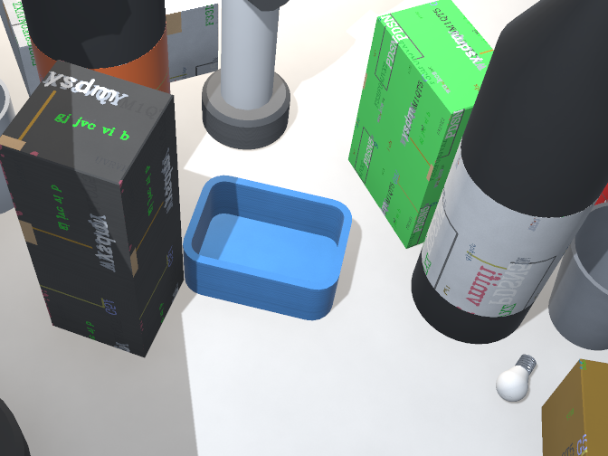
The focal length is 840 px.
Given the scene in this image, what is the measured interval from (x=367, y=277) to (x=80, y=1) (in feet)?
0.94

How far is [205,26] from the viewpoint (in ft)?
2.27

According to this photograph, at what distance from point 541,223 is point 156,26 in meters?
0.26

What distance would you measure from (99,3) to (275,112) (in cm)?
21.9

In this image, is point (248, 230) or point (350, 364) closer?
point (350, 364)

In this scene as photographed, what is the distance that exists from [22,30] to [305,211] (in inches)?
10.25

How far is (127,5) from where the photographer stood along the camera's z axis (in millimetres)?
487

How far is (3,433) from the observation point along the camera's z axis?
0.50 meters

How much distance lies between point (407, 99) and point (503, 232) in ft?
0.41

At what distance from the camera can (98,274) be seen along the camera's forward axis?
0.50 m

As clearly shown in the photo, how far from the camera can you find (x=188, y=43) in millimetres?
700

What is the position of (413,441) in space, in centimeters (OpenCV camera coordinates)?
(7.3, 14.2, 55.7)

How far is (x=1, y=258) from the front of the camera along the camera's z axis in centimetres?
61.0

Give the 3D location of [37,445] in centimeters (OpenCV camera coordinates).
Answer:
(-17.1, 13.9, 53.2)

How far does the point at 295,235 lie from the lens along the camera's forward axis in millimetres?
641

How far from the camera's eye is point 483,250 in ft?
1.70

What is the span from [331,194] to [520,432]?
23.2 centimetres

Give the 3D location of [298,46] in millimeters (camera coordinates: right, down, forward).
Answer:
(-5, -167, 768)

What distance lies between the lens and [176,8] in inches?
26.44
